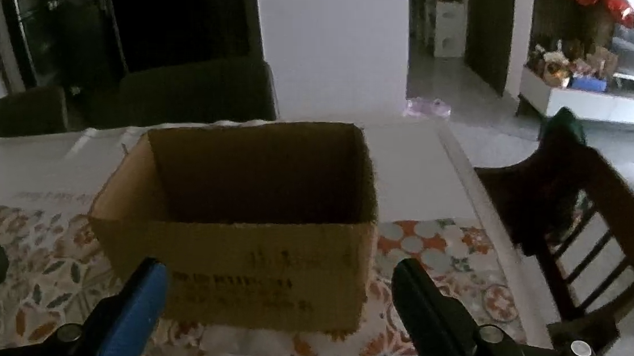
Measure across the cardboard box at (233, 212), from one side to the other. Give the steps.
Actual span ≈ 19.8 cm
Edges: (233, 127), (233, 325)
Span in the image = 325 - 127 = 198 px
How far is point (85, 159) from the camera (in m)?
0.65
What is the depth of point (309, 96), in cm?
147.4
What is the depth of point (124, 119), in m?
0.75
